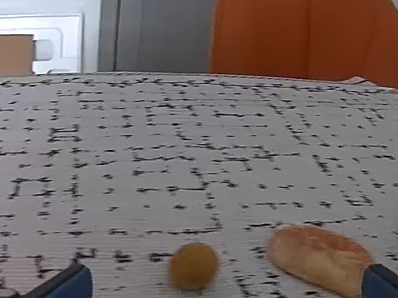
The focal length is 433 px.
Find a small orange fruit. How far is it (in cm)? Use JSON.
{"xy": [194, 266], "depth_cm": 22.2}
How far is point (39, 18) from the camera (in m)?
1.452
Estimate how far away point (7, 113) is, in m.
0.364
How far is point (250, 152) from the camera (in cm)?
36.2
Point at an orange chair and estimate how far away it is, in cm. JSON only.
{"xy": [312, 20], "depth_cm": 82.0}
